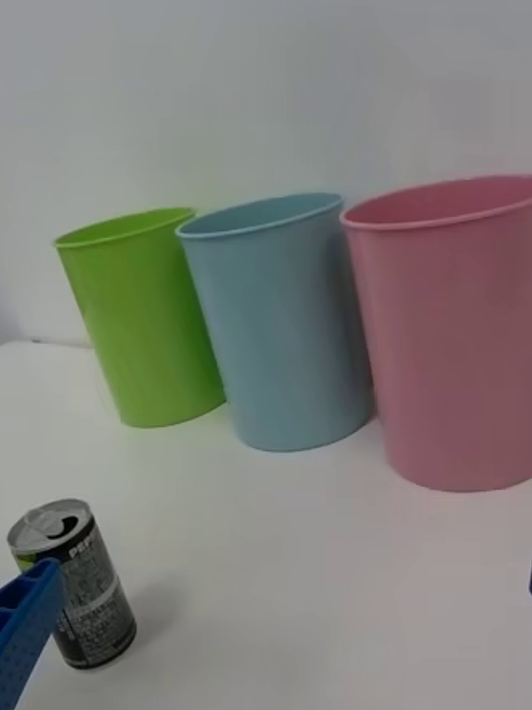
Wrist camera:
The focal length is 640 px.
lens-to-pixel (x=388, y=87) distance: 58.1 cm.
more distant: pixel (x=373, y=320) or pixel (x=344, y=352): Pixel (x=344, y=352).
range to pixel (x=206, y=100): 70.9 cm.
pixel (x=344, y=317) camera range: 60.2 cm.
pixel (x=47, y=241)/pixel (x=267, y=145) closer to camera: Pixel (x=267, y=145).
